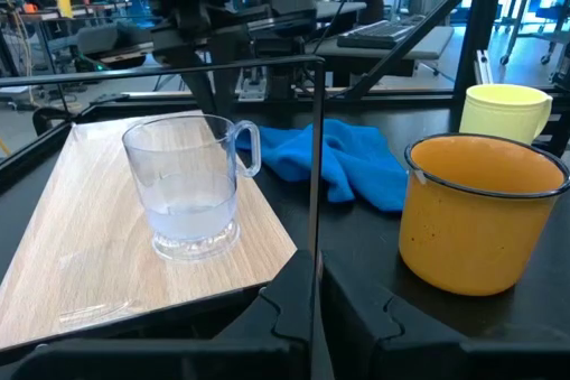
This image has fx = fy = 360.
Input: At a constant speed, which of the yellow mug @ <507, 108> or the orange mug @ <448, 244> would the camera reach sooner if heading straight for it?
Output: the orange mug
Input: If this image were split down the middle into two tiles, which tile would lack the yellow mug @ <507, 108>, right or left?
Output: left
